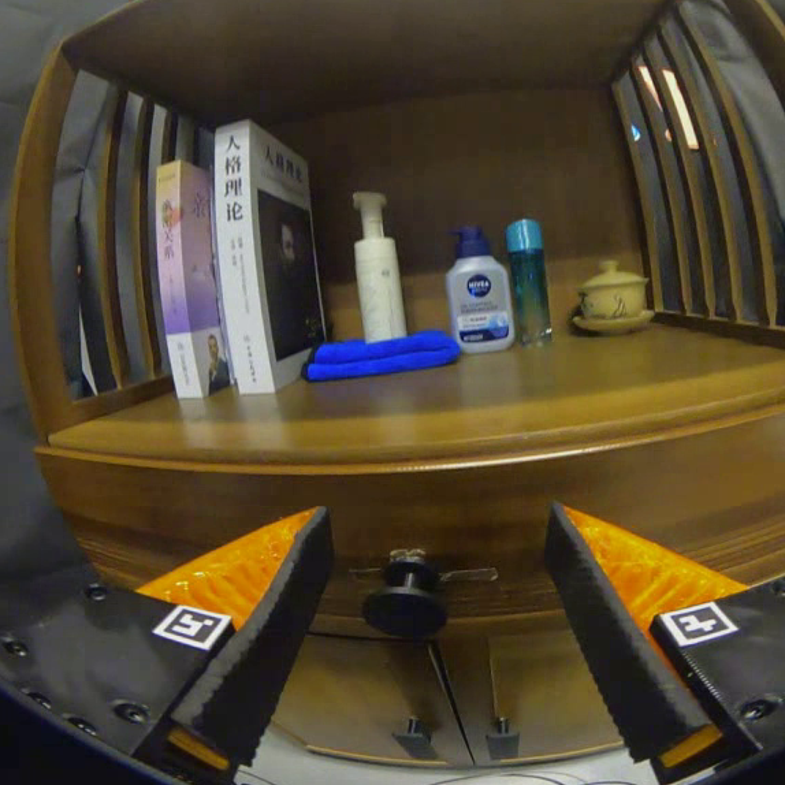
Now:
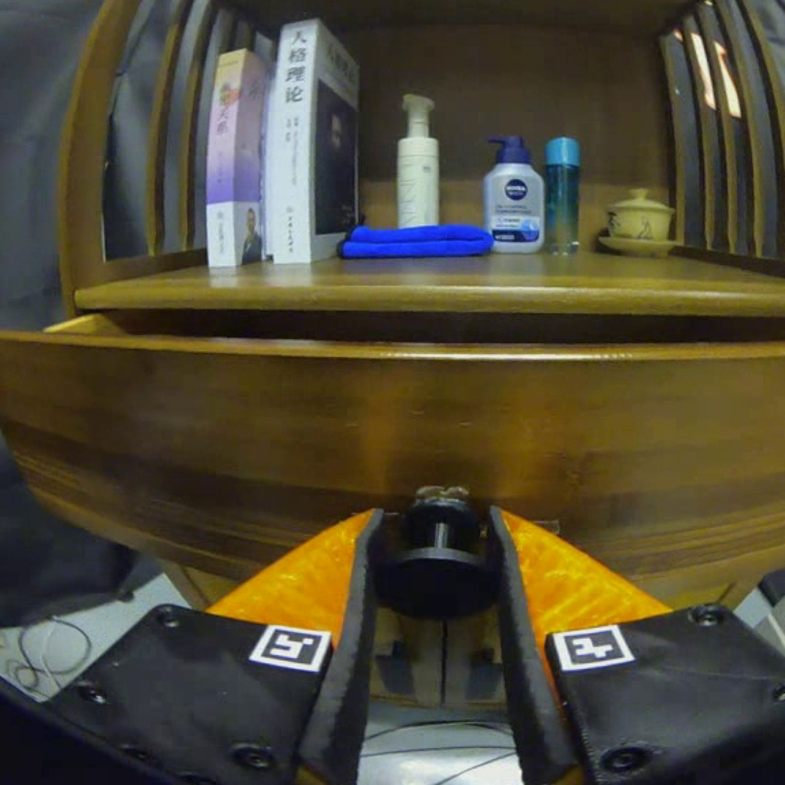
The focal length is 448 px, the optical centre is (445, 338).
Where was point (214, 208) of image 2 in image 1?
[173, 339]
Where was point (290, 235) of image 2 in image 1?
[251, 365]
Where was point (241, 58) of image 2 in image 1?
[178, 171]
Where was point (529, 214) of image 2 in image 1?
[496, 309]
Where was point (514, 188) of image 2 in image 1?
[477, 284]
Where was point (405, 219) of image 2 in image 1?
[370, 329]
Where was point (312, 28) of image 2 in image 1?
[244, 131]
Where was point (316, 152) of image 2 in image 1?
[266, 273]
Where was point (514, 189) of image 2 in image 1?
[477, 285]
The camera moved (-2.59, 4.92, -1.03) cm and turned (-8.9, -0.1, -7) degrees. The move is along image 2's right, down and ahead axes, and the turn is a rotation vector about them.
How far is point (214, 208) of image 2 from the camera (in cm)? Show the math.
Match in image 1: (173, 339)
Lens distortion: too large to triangulate
Estimated depth: about 34.0 cm
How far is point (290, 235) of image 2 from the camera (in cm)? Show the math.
Match in image 1: (251, 365)
Lens distortion: too large to triangulate
Estimated depth: about 35.2 cm
